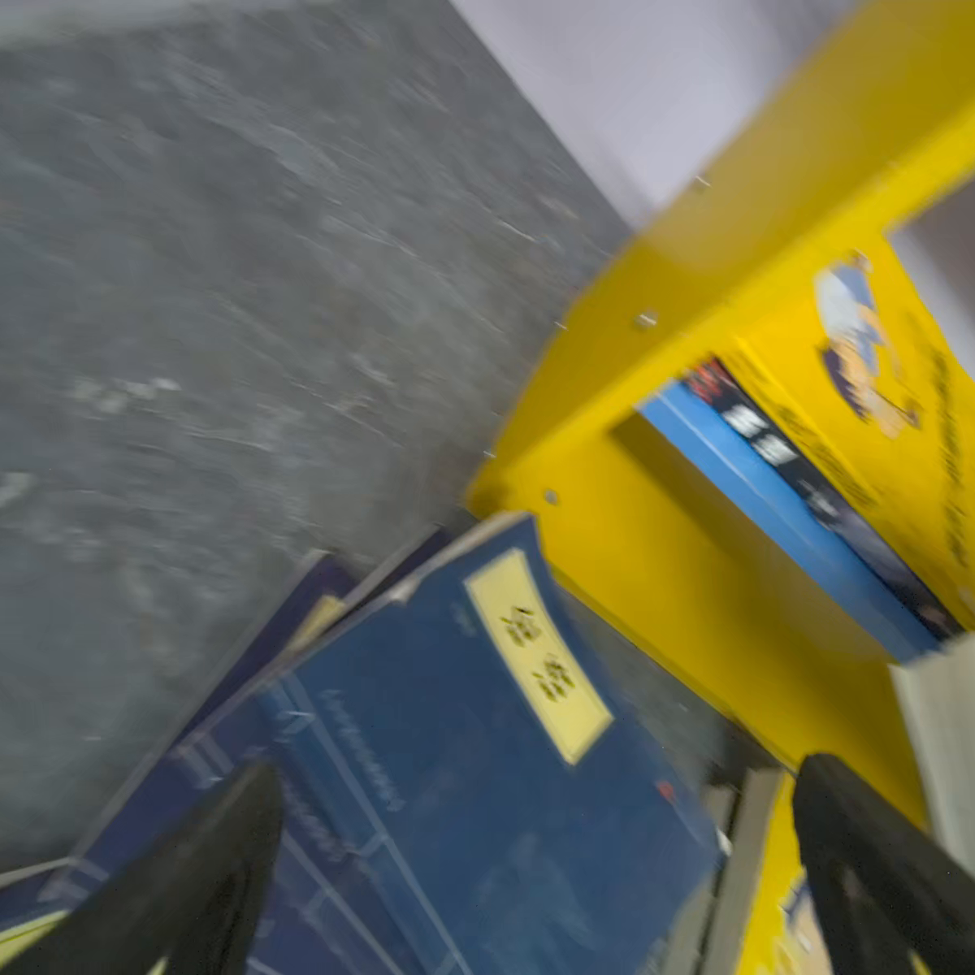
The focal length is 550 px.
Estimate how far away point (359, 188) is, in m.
0.35
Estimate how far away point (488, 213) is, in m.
0.41
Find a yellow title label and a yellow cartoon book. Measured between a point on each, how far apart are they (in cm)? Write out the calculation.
Yellow title label: pixel (556, 688), depth ~ 25.6 cm
Yellow cartoon book: pixel (850, 370), depth ~ 23.5 cm
Offset in the image plane ~ 18.4 cm
Depth offset = 25.6 - 23.5 = 2.1 cm
Distance = sqrt(offset in the image plane**2 + depth offset**2) = sqrt(18.4**2 + 2.1**2) = 18.5 cm
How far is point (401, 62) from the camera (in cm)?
41.3
